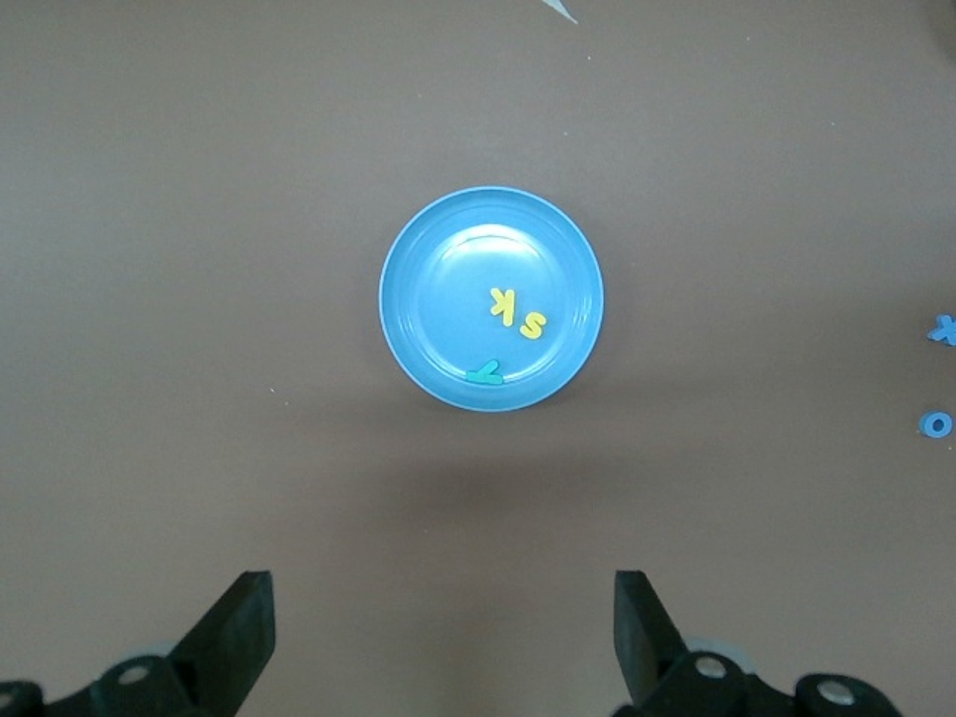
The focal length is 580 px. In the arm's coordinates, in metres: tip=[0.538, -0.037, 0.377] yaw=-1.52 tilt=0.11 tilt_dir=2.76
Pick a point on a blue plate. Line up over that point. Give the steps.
Blue plate: at (489, 290)
Going straight down, the gripper lands at: (490, 354)
Gap right in the picture ≈ -0.001 m
Gap up in the picture ≈ 0.058 m
Picture right, in the arm's axes = (cos(yaw), sin(yaw)) = (cos(-1.52), sin(-1.52)) = (0.051, -0.999)
Picture up, in the arm's axes = (-sin(yaw), cos(yaw)) = (0.999, 0.051)
Move = gap right * picture right + gap up * picture up = -0.001 * (0.051, -0.999) + 0.058 * (0.999, 0.051) = (0.058, 0.004) m
Goal = tip + move = (0.538, -0.037) + (0.058, 0.004) = (0.596, -0.033) m
Length of the move = sqrt(0.058^2 + 0.004^2) = 0.058 m
Lined up before the move (within 0.02 m)? 0.058 >= 0.02, so no
